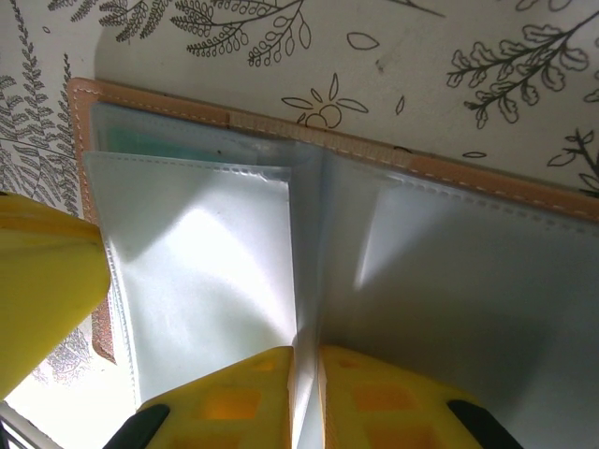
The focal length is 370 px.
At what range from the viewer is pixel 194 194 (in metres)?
0.09

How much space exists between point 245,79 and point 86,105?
61 mm

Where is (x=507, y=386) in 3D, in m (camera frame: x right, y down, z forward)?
(0.043, 0.034, 0.076)

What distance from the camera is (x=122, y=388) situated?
161 mm

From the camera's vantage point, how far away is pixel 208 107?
0.298ft

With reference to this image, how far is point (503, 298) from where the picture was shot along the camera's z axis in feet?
0.23

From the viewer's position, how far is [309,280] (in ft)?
0.29

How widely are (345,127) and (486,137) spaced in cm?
2.7

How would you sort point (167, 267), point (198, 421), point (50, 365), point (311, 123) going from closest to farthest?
point (198, 421)
point (311, 123)
point (167, 267)
point (50, 365)

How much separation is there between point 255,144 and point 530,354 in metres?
0.07

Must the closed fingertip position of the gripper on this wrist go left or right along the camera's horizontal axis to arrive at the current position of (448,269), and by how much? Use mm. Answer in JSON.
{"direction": "right", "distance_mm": 28}

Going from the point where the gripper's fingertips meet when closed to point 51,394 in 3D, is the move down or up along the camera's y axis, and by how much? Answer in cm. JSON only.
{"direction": "down", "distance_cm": 6.0}

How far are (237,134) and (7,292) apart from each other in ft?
0.19

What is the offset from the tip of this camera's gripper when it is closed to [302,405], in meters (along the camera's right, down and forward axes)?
(-0.001, 0.015, 0.008)

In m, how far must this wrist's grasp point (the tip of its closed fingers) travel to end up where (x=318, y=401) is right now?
0.01

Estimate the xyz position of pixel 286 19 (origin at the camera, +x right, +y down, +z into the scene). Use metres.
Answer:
(-0.003, -0.043, 0.076)

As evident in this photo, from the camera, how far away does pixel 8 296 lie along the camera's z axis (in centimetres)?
7.0

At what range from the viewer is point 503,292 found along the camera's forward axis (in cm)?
7.0

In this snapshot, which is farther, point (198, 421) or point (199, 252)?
point (199, 252)

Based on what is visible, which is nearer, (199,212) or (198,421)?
(198,421)

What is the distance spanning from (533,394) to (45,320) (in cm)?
10.4

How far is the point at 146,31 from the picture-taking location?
94mm

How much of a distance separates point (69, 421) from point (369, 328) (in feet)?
0.68

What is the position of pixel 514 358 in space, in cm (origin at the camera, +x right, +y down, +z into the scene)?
(4.3, 2.7, 7.4)

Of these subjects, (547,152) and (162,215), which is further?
(162,215)

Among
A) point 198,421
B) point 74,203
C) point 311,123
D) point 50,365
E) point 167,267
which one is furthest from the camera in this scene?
point 50,365

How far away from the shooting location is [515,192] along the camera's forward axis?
65mm
